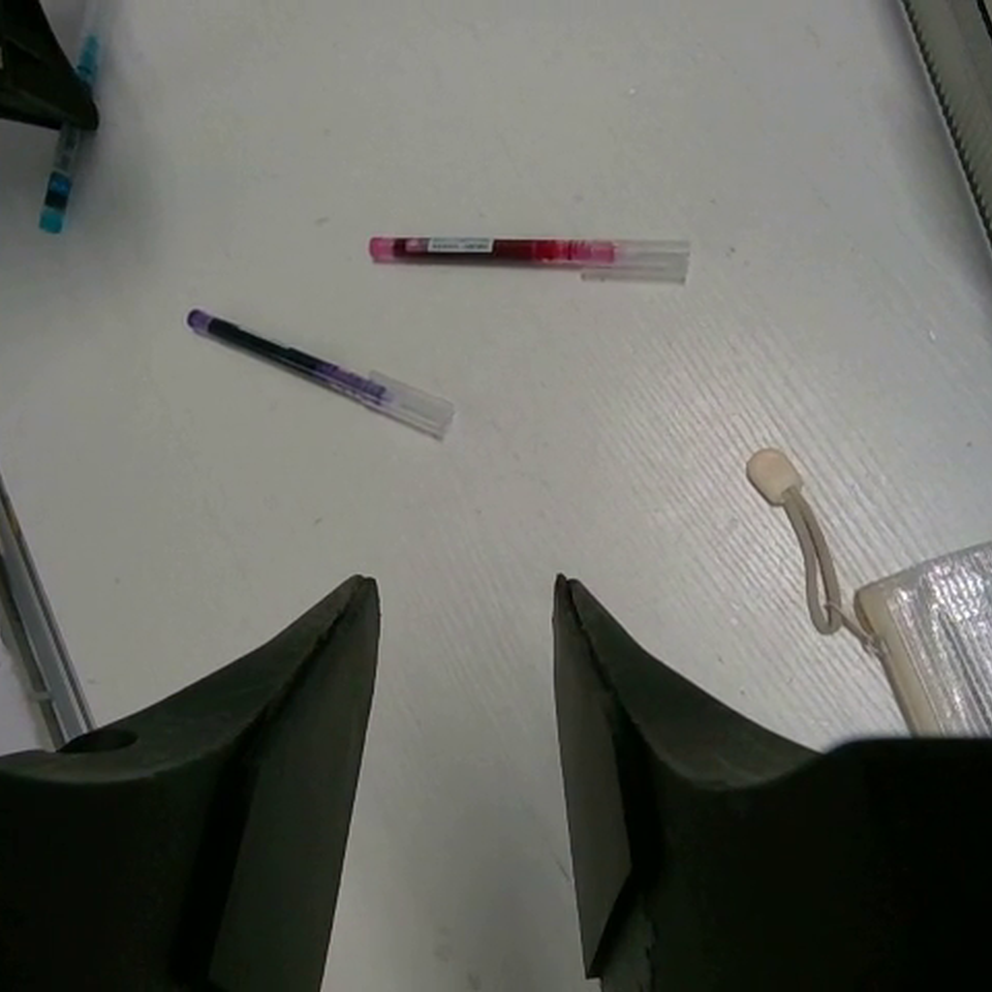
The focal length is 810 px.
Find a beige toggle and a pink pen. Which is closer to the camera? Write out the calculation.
Beige toggle: at (773, 476), depth ≈ 30.4 cm
Pink pen: at (530, 253), depth ≈ 34.6 cm
Depths: 30.4 < 34.6
Answer: beige toggle
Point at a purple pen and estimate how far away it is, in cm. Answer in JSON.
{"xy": [317, 373], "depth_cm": 36.0}
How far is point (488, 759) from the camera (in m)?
0.313
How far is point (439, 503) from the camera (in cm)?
33.9
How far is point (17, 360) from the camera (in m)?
0.411
